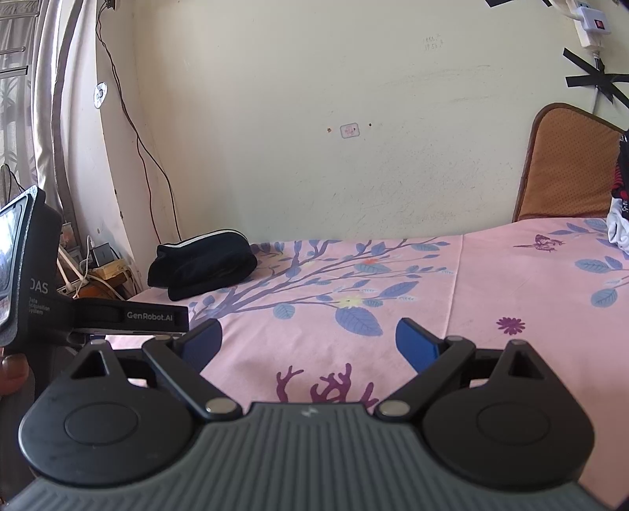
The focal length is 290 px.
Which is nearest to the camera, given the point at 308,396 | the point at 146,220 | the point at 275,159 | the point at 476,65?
the point at 308,396

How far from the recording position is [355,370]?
209mm

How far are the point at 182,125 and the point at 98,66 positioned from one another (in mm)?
362

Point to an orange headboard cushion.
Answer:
(566,169)

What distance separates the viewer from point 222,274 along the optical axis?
48.9 cm

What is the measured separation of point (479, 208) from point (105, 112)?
3.064 feet

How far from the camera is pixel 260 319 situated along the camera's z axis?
0.34 metres

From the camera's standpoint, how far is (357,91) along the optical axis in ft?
1.52

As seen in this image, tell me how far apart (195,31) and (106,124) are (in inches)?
13.75

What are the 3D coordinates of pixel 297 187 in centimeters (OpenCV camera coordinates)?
(-2.1, -13.3, 58.7)

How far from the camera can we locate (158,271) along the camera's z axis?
0.47 meters

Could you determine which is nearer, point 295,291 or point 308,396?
point 308,396

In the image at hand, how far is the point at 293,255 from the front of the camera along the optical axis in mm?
598

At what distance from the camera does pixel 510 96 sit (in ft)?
1.13

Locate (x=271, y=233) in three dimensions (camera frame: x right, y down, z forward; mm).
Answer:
(-83, -44, 658)

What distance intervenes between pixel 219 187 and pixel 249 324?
452mm

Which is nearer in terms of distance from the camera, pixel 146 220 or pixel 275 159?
pixel 275 159

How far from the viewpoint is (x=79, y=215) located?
0.83 m
